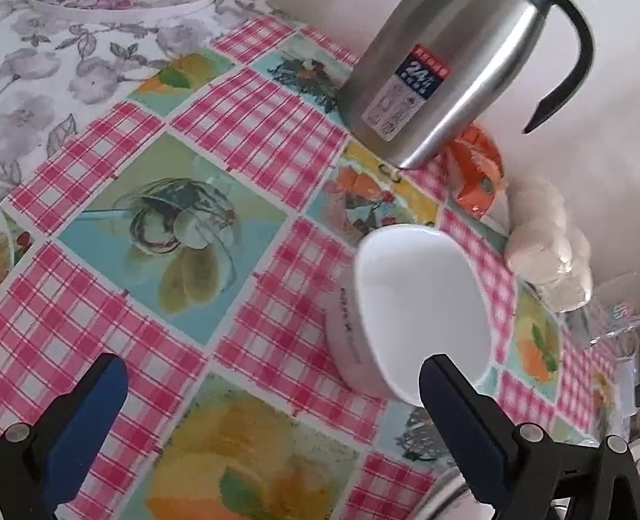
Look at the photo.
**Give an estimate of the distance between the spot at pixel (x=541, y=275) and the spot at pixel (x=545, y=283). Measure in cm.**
Approx. 1.8 cm

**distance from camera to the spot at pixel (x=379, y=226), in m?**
Approx. 0.298 m

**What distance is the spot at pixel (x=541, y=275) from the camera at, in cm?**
Approx. 35.4 cm

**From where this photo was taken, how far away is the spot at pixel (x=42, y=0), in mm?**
Approx. 222 mm

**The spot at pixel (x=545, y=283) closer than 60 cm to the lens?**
Yes

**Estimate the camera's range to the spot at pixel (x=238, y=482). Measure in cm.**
Approx. 17.1 cm

